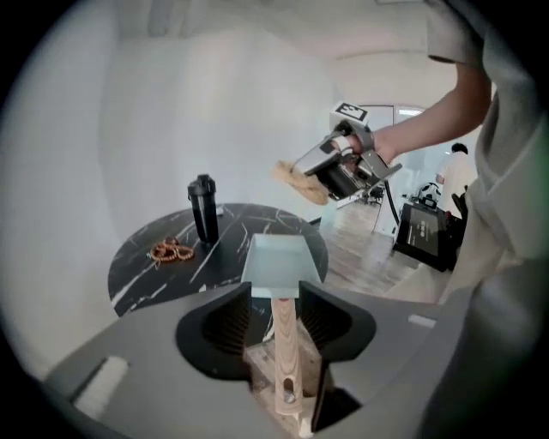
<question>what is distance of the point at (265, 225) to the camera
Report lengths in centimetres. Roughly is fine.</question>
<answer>I'd estimate 54 cm.</answer>
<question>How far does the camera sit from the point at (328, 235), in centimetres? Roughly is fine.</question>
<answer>Maybe 173 cm.</answer>
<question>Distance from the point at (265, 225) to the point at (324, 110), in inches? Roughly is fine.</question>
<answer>It comes to 74 in.</answer>
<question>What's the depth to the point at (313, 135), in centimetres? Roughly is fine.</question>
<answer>Depth: 140 cm.</answer>
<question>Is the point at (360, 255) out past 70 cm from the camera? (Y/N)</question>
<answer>Y</answer>
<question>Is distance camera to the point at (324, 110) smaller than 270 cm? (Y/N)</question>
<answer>Y</answer>
